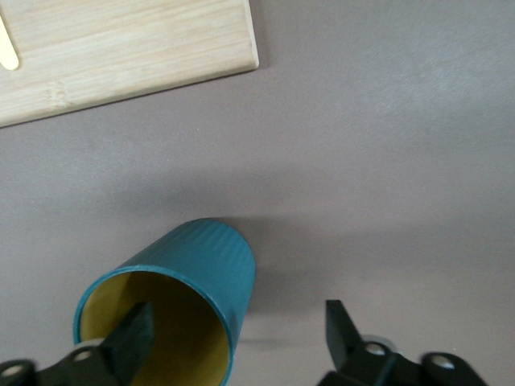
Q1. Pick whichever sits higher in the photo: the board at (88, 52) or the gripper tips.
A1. the board at (88, 52)

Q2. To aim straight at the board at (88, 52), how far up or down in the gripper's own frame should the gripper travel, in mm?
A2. 144 millimetres up

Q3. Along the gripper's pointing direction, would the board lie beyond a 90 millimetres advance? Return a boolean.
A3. false

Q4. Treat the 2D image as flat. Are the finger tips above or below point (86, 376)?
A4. above

